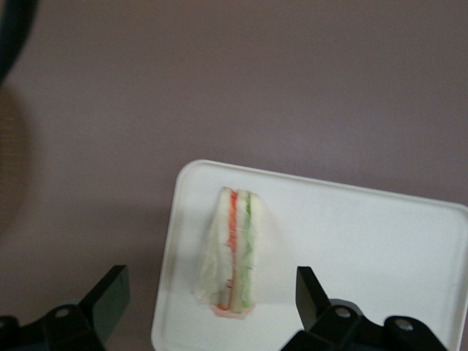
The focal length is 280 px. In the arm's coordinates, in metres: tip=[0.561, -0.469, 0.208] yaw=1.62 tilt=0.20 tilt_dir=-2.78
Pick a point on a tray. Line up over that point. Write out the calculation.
Tray: pixel (366, 248)
Spot straight below the gripper: (235, 223)
Offset right in the image ≈ 0.165 m
Offset up in the image ≈ -0.033 m
Image right, in the arm's axes = (cos(yaw), sin(yaw)) = (cos(1.62), sin(1.62)) = (-0.049, 0.999)
Image up, in the arm's axes = (-sin(yaw), cos(yaw)) = (-0.999, -0.049)
Move = offset right × image right + offset up × image up = 0.165 × (-0.049, 0.999) + (-0.033) × (-0.999, -0.049) = (0.025, 0.166) m
New position = tip + move = (0.561, -0.469) + (0.025, 0.166) = (0.586, -0.303) m
Distance to move = √(0.025² + 0.166²) = 0.168 m
Lined up before moving (within 0.02 m)? 0.168 ≥ 0.02, so no
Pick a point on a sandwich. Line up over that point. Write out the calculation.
Sandwich: pixel (232, 251)
Spot straight below the gripper: (235, 223)
Offset right in the image ≈ -0.005 m
Offset up in the image ≈ -0.036 m
Image right, in the arm's axes = (cos(yaw), sin(yaw)) = (cos(1.62), sin(1.62)) = (-0.049, 0.999)
Image up, in the arm's axes = (-sin(yaw), cos(yaw)) = (-0.999, -0.049)
Move = offset right × image right + offset up × image up = -0.005 × (-0.049, 0.999) + (-0.036) × (-0.999, -0.049) = (0.036, -0.003) m
New position = tip + move = (0.561, -0.469) + (0.036, -0.003) = (0.597, -0.472) m
Distance to move = √(0.036² + (-0.003)²) = 0.036 m
Lined up before moving (within 0.02 m)? 0.036 ≥ 0.02, so no
